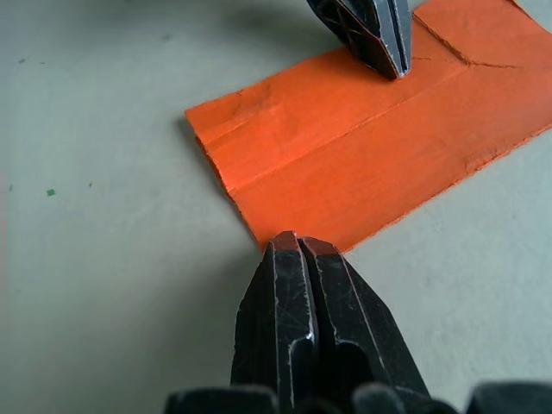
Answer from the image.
[request] Tell me by how much the spot at pixel (x=432, y=15) is farther from the camera than the spot at pixel (x=189, y=172).
[reply] Around 2.5 cm
[request] What's the z-distance of the spot at pixel (x=206, y=75) from the camera?
[reply] Around 14.6 cm
[request] How far is the spot at pixel (x=189, y=172) located from the spot at pixel (x=216, y=166)?
[reply] Around 1.2 cm
[request] Find the depth of the spot at pixel (x=353, y=133).
[reply] Around 12.8 cm
[request] From where this photo was taken, how far away is the spot at pixel (x=517, y=284)?
[reply] Around 10.3 cm
[request] how far the spot at pixel (x=432, y=15) from the spot at pixel (x=92, y=228)
[reply] Around 16.9 cm
